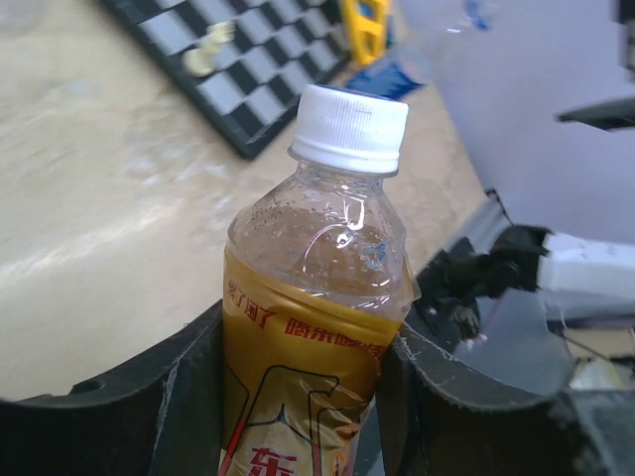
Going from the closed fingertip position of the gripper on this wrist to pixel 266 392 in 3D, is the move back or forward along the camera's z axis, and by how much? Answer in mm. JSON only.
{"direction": "back", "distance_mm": 45}

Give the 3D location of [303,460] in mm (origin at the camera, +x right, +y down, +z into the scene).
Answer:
(-6, 63, 110)

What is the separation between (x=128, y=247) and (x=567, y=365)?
89.2 cm

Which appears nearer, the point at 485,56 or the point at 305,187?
the point at 305,187

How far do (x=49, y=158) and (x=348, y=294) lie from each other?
298 millimetres

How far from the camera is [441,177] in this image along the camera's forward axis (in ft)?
2.204

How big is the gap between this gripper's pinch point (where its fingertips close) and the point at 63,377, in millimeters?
221

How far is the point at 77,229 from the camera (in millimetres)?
292

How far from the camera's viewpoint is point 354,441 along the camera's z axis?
11.3 cm

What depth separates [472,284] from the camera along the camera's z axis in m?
0.549

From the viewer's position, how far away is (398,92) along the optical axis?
41.4 centimetres

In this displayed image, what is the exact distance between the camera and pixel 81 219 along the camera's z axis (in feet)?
0.969

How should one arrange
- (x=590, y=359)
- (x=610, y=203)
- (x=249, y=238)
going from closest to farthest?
(x=249, y=238) < (x=610, y=203) < (x=590, y=359)

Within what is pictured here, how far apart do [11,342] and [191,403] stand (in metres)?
0.264

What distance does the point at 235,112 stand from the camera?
389 millimetres

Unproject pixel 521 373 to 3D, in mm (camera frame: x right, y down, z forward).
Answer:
(352, 236, 683)

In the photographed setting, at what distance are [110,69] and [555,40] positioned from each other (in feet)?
2.174

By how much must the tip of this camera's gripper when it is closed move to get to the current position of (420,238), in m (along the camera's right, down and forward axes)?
(0.154, -0.028, 0.439)

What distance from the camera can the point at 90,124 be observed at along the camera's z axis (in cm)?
31.5

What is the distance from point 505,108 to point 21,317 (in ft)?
2.518

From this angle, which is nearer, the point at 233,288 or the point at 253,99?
the point at 233,288

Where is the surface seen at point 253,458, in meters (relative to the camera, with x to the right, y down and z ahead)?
(-0.020, 0.062, 0.110)

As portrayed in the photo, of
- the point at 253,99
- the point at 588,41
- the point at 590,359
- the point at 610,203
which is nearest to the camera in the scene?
the point at 253,99

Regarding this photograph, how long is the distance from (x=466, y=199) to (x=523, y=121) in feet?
0.577

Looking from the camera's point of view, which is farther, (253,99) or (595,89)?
(595,89)

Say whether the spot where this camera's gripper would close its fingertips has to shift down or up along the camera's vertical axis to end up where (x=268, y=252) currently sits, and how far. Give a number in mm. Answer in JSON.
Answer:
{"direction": "up", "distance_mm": 21}

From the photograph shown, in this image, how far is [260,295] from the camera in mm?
98
